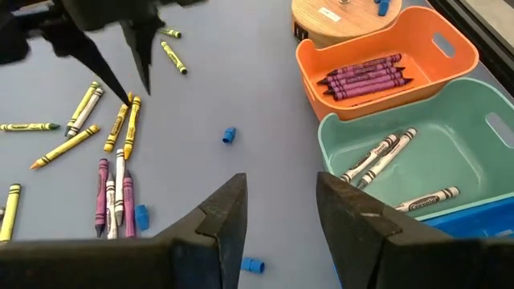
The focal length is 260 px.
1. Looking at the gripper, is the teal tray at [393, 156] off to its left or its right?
The teal tray at [393, 156]? right.
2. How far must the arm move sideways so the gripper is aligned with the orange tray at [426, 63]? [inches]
My estimate is 7.2 in to the right.
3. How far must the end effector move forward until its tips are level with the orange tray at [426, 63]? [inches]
Approximately 8.3 in.
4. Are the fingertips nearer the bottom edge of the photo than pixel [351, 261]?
No.
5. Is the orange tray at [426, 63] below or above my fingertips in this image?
The orange tray at [426, 63] appears above the fingertips in the image.
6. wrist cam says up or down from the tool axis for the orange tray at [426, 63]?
Up.
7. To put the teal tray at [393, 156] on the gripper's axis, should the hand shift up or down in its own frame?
Move down.
